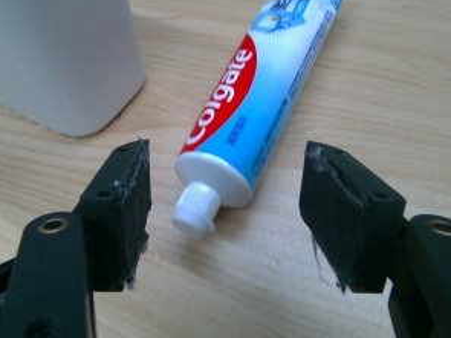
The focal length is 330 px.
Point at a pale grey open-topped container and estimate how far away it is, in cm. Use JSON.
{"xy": [31, 40], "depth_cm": 13.7}
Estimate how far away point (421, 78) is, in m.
0.20
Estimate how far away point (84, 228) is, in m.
0.07
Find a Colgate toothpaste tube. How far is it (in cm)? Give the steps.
Location: (266, 86)
Edge pixels: (221, 83), (289, 114)
Size in the image = √((289 - 221)² + (114 - 83)²) = 75 px
Actual size ≈ 3.7 cm
Depth = focal length · actual size / size in the image = 330 · 3.7 / 75 = 16.3 cm
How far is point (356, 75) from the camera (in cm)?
20.9
